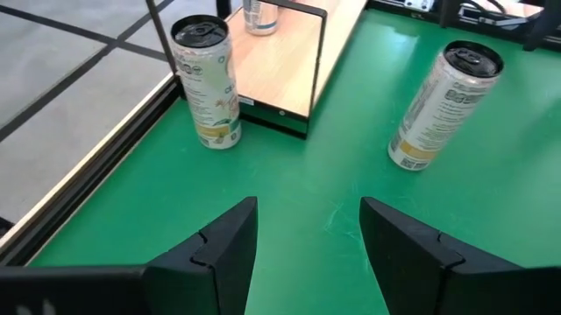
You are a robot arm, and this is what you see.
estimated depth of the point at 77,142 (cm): 142
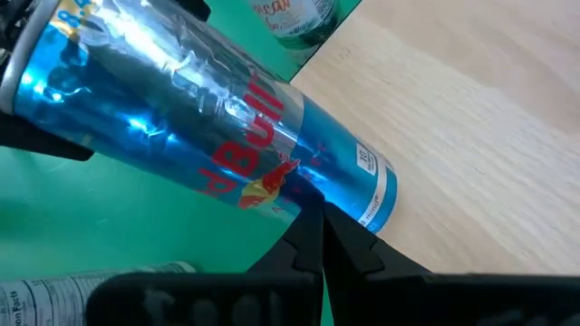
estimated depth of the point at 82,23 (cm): 7
